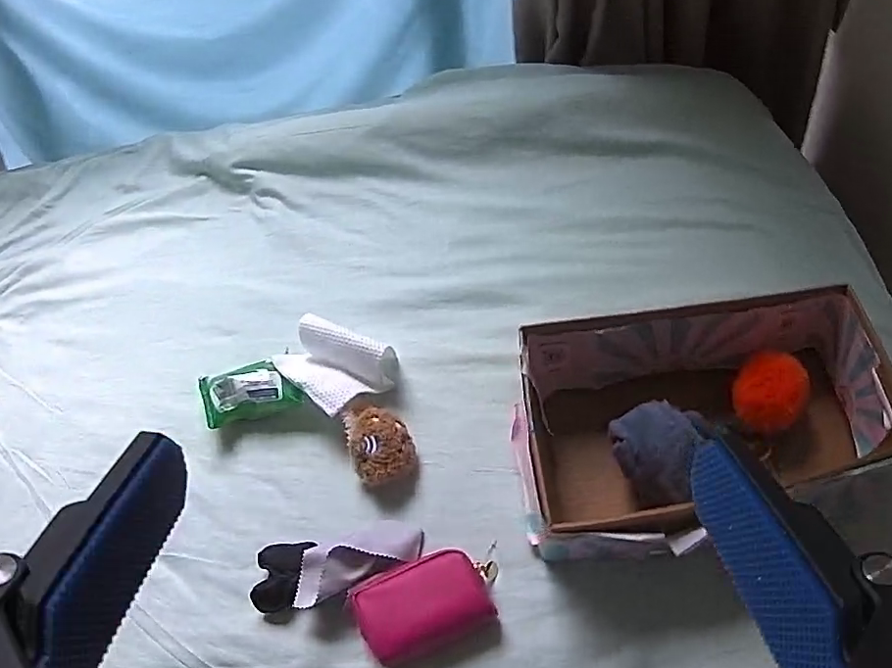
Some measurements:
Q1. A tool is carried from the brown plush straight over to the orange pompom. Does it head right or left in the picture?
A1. Right.

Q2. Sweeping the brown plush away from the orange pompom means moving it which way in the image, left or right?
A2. Left.

